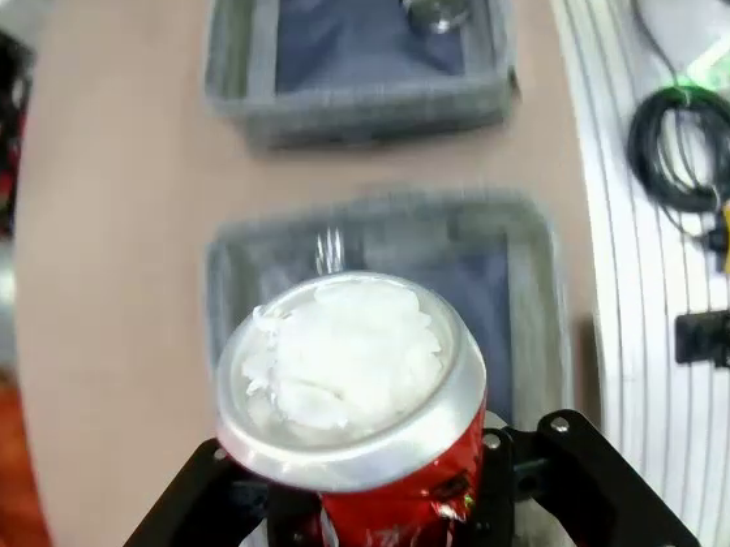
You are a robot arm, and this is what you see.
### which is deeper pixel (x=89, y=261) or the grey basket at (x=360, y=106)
pixel (x=89, y=261)

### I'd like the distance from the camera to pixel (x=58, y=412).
0.419 m

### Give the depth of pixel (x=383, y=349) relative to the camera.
0.084 m

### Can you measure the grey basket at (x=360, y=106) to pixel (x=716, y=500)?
0.588 m

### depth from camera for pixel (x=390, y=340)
0.085 m

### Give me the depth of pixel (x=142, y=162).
0.414 m

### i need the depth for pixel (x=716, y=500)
0.411 m

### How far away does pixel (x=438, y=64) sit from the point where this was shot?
0.359 m

